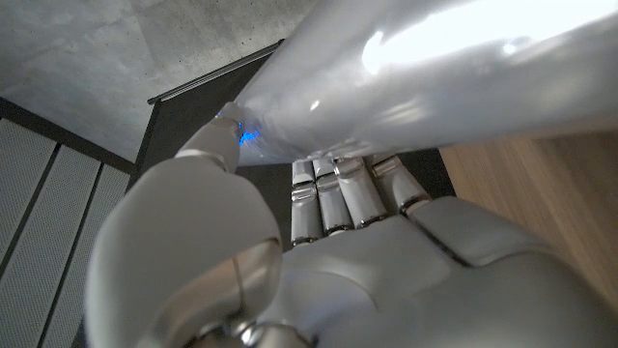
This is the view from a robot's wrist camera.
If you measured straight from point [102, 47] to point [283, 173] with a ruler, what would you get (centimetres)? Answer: 82 cm
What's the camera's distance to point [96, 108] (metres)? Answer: 0.99 m
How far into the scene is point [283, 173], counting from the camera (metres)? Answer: 0.53 m
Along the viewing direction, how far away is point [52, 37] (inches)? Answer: 28 in
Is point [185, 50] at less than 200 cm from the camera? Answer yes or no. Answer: yes
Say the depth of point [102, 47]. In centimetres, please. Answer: 77 cm
